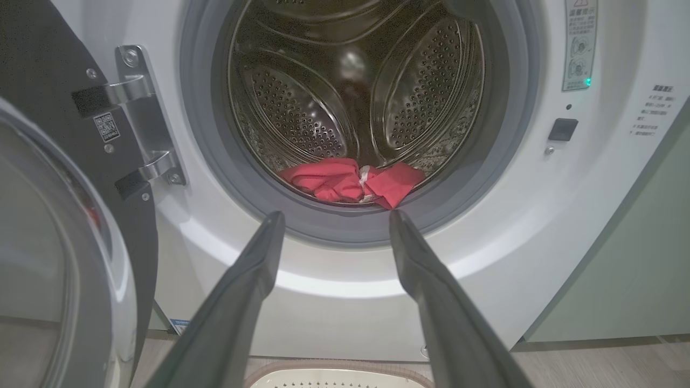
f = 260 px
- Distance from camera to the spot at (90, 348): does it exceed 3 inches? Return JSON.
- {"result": true}
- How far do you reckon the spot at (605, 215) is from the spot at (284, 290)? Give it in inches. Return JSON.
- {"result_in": 17.1}
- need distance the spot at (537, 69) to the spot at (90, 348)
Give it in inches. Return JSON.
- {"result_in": 16.7}
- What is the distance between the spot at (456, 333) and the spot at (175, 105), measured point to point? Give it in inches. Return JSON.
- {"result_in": 12.5}
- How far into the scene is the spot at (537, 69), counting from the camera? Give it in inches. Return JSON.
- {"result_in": 9.4}
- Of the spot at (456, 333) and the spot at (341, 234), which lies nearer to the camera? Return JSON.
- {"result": "spot at (456, 333)"}
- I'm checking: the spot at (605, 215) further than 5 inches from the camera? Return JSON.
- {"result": true}
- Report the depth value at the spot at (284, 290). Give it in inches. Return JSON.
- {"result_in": 15.8}
